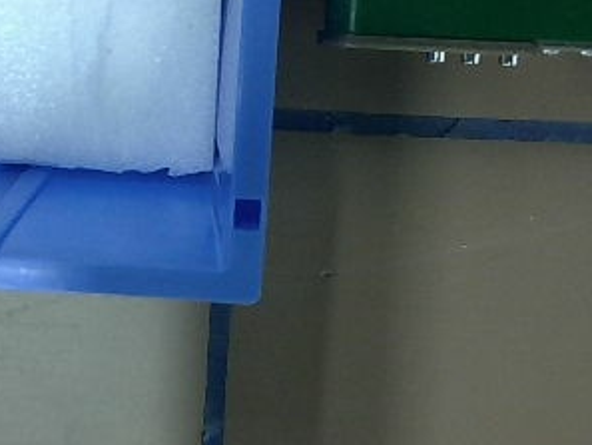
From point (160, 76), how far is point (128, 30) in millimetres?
23

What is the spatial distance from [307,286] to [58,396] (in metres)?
0.132

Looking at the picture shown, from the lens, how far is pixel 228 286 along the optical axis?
0.297m

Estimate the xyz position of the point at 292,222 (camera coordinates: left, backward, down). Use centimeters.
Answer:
(0.2, -43.8, 0.0)

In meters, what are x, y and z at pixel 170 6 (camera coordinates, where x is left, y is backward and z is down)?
(0.052, -0.373, -0.089)

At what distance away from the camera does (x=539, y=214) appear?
0.452 metres

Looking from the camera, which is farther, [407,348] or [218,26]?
[407,348]

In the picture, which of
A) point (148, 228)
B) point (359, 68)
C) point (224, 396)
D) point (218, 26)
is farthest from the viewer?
point (224, 396)

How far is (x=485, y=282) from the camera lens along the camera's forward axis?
457 millimetres

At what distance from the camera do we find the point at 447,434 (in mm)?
475

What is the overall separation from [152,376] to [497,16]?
232 millimetres

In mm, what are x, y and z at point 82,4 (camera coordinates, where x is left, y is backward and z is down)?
(87, -369, -89)

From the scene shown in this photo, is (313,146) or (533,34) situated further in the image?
(313,146)

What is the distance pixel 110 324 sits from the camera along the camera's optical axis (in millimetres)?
440

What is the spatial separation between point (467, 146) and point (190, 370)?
17.0cm

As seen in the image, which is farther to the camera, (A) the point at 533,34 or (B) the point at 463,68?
(B) the point at 463,68

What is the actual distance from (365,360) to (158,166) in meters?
0.146

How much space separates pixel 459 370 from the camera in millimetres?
467

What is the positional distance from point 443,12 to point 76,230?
0.157 meters

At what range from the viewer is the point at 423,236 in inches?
17.63

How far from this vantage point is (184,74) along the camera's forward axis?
0.382 metres

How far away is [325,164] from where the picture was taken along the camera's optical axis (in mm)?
433

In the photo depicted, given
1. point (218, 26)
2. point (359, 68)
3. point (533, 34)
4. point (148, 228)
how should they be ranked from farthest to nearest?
1. point (359, 68)
2. point (218, 26)
3. point (533, 34)
4. point (148, 228)
